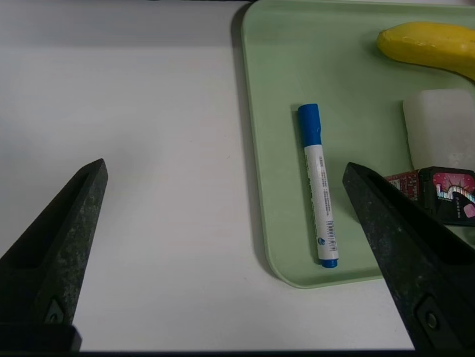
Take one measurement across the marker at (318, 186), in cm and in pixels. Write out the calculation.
Physical span: about 14.4 cm
Endpoints: (306, 104), (330, 268)
Apparent span = sqrt((330 - 306)^2 + (268 - 104)^2) = 166 px
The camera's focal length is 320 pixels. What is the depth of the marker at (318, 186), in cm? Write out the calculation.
Depth = focal length * physical span / apparent span = 320 * 14.4 / 166 = 27.8 cm
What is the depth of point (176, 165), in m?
0.276
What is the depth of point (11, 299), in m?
0.067
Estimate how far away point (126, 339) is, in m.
0.248
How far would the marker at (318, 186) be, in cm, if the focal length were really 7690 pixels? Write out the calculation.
Depth = focal length * physical span / apparent span = 7690 * 14.4 / 166 = 667.1 cm
